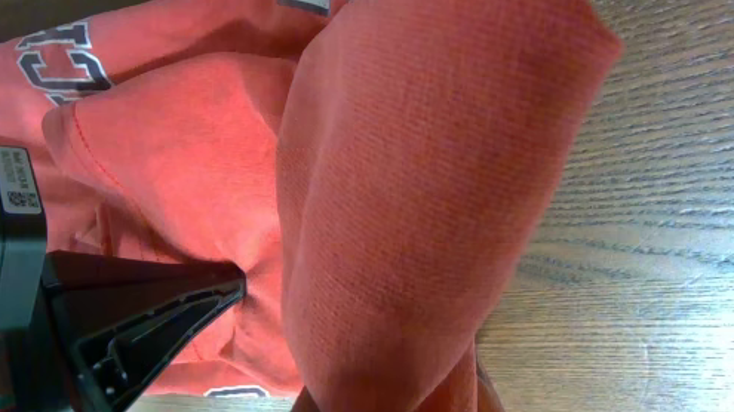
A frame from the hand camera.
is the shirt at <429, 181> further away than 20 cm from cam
No
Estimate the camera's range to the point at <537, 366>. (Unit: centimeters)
Approximately 19.9 cm
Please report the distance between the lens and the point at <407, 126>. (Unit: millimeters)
Approximately 71 mm
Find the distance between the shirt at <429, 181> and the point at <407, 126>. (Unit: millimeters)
Approximately 9 mm
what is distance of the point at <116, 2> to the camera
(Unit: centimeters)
Approximately 20.6 cm
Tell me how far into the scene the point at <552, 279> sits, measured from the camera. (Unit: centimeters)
Approximately 18.3 cm
